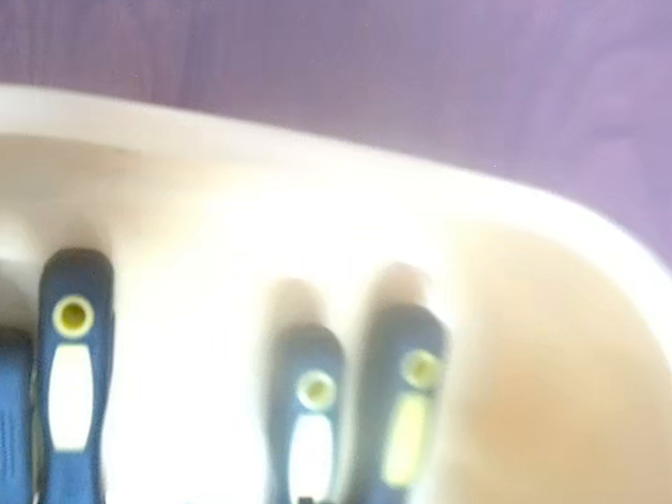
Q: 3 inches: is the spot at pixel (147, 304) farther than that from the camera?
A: yes
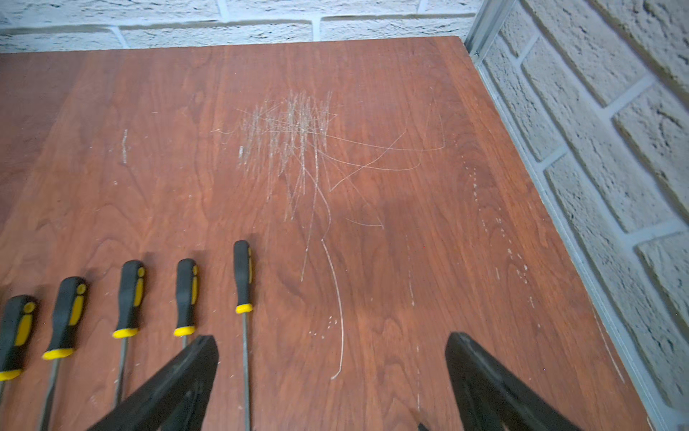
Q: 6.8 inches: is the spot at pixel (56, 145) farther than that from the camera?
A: yes
